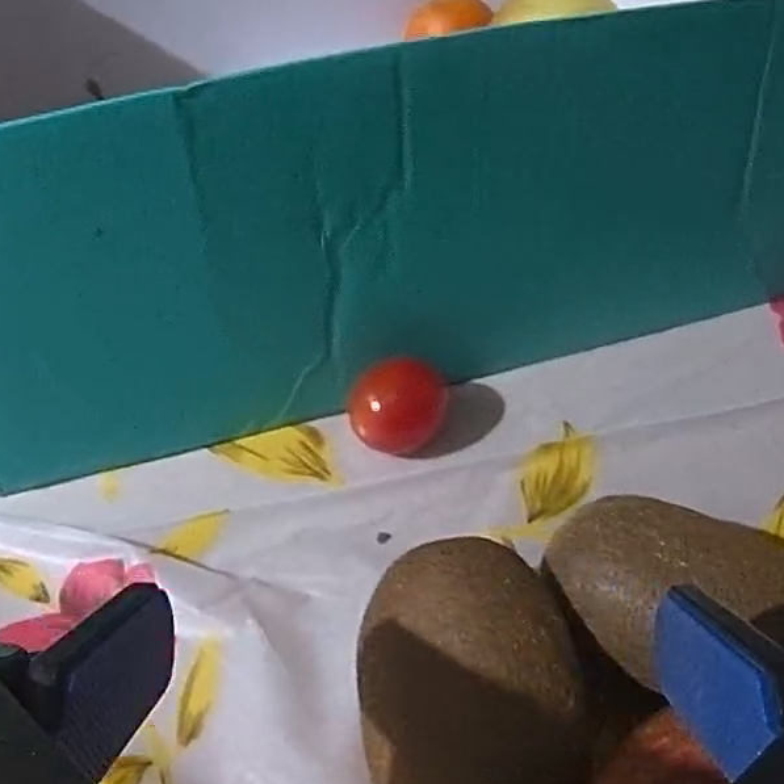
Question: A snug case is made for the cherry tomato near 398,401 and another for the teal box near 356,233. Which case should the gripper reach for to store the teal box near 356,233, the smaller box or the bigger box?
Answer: the bigger box

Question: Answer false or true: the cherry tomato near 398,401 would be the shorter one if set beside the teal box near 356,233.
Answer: true

